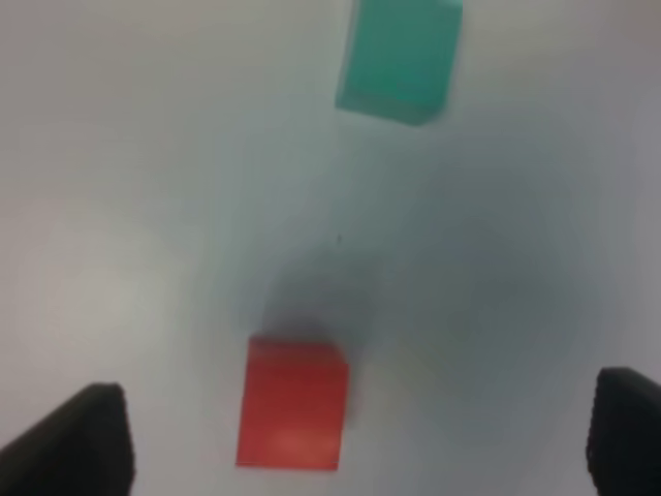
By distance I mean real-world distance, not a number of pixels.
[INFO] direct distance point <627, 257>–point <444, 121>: 113 mm
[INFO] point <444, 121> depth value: 295 mm
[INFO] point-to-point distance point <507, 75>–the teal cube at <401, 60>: 79 mm
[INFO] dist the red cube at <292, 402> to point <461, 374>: 93 mm
